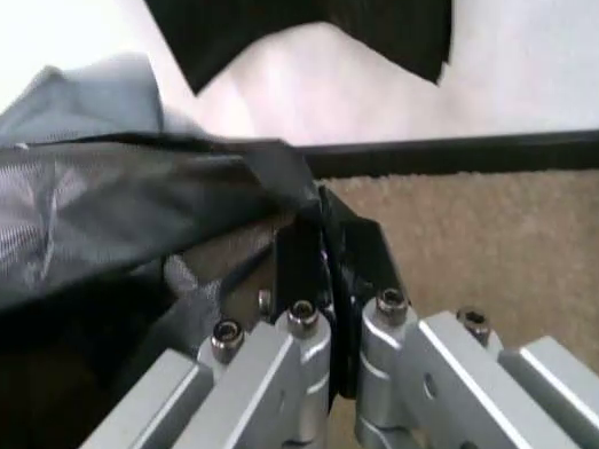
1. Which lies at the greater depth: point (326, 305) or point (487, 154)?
Point (487, 154).
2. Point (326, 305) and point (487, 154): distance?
47.7 cm.
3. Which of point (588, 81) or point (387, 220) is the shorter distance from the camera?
Point (588, 81).
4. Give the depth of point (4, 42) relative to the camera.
48.6 cm.
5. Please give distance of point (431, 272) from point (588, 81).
22.8 cm.
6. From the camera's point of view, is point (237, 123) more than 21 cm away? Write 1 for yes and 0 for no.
1
